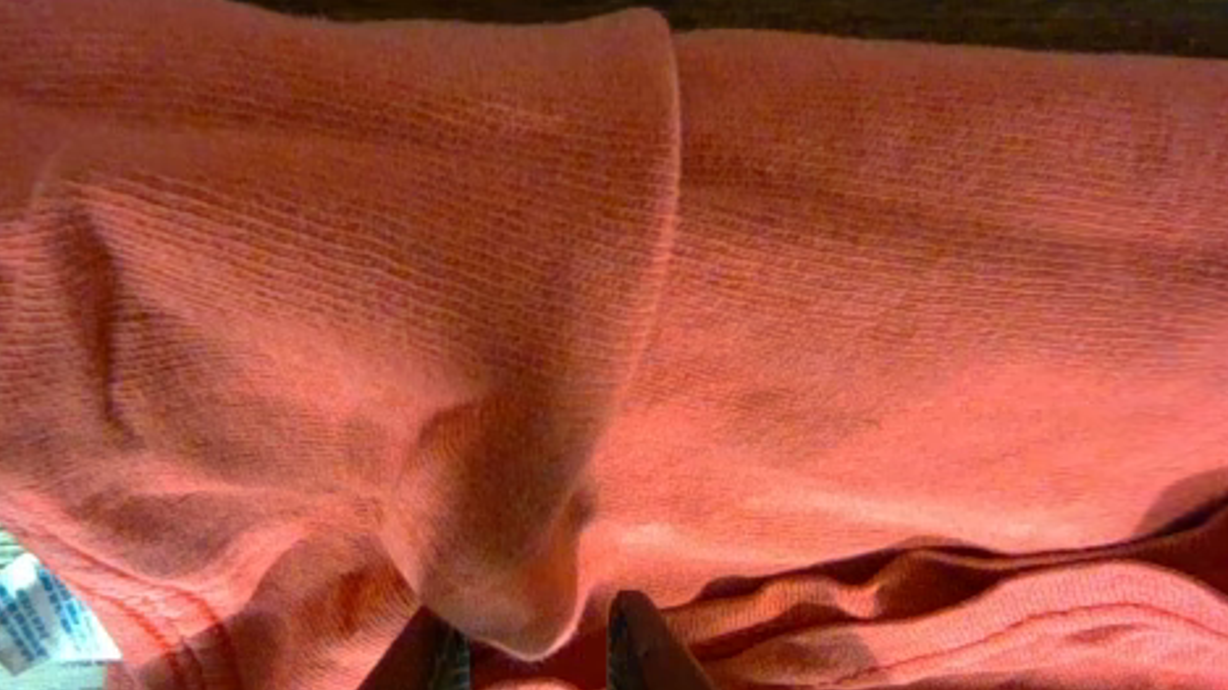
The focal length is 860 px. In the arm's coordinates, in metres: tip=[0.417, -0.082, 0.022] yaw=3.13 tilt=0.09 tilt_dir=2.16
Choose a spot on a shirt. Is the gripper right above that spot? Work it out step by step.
Shirt: at (489, 570)
Going straight down, the gripper lands at: (536, 635)
Offset right in the image ≈ -0.004 m
Offset up in the image ≈ 0.015 m
Image right, in the arm's axes = (cos(yaw), sin(yaw)) = (cos(3.13), sin(3.13)) = (-1.000, 0.012)
Image up, in the arm's axes = (-sin(yaw), cos(yaw)) = (-0.012, -1.000)
Move = offset right × image right + offset up × image up = -0.004 × (-1.000, 0.012) + 0.015 × (-0.012, -1.000) = (0.004, -0.015) m
Goal = tip + move = (0.417, -0.082) + (0.004, -0.015) = (0.421, -0.097) m
Distance to move = √(0.004² + (-0.015)²) = 0.016 m
Lined up (within 0.02 m)? 0.016 < 0.02, so yes
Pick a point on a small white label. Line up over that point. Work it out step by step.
Small white label: at (38, 617)
Going straight down, the gripper lands at: (536, 635)
Offset right in the image ≈ -0.066 m
Offset up in the image ≈ -0.014 m (measured parallel to the ground, though from here the point appears above the landing spot)
Image right, in the arm's axes = (cos(yaw), sin(yaw)) = (cos(3.13), sin(3.13)) = (-1.000, 0.012)
Image up, in the arm's axes = (-sin(yaw), cos(yaw)) = (-0.012, -1.000)
Move = offset right × image right + offset up × image up = -0.066 × (-1.000, 0.012) + (-0.014) × (-0.012, -1.000) = (0.066, 0.013) m
Goal = tip + move = (0.417, -0.082) + (0.066, 0.013) = (0.483, -0.069) m
Distance to move = √(0.066² + 0.013²) = 0.067 m
Lined up already (within 0.02 m)? 0.067 ≥ 0.02, so no
